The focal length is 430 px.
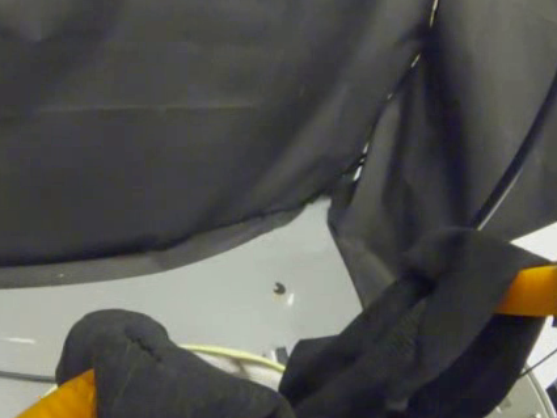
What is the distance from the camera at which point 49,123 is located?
2.416 ft

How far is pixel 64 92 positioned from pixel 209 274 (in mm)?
634

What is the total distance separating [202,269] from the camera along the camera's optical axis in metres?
1.085

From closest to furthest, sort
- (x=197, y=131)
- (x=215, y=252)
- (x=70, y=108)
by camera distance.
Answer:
1. (x=70, y=108)
2. (x=197, y=131)
3. (x=215, y=252)

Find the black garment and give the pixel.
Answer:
(401, 341)

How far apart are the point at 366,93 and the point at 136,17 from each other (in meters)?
0.582

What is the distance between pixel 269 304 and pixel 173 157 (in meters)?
0.491

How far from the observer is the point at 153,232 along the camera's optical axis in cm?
108.7

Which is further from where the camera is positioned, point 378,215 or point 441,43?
point 378,215

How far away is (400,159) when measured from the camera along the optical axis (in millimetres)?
1126

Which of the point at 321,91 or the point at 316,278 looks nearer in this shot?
the point at 321,91

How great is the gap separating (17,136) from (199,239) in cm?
59.6

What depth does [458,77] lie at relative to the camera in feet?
3.085

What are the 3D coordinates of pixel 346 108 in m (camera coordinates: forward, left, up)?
(1.002, -0.179, 0.269)

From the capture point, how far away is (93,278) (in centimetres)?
98.8

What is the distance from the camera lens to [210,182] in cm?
103.3

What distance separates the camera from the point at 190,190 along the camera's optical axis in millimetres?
1028

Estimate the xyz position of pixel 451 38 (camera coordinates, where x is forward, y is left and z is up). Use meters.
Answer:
(0.889, -0.461, 0.429)
